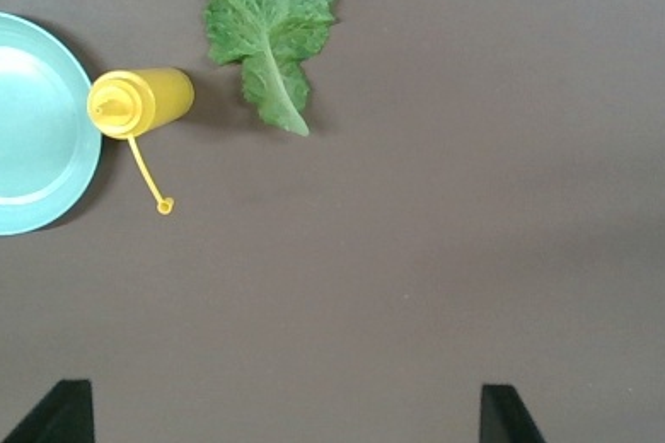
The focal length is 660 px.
What is the full left/right, up/down, forward/back move of the jaws toward the leaf?
(a) left by 4 centimeters, down by 13 centimeters, forward by 42 centimeters
(b) left by 4 centimeters, up by 13 centimeters, forward by 42 centimeters
(c) right by 4 centimeters, up by 13 centimeters, forward by 42 centimeters
(d) right by 4 centimeters, down by 13 centimeters, forward by 42 centimeters
b
